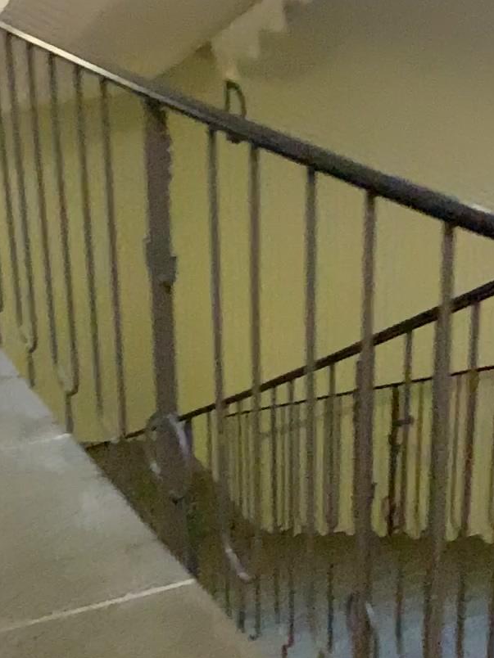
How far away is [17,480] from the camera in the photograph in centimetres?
282

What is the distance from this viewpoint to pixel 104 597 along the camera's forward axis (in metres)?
2.41

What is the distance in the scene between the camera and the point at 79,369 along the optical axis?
9.22 ft

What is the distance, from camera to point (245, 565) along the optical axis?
3.65 meters

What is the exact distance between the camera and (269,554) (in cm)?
360
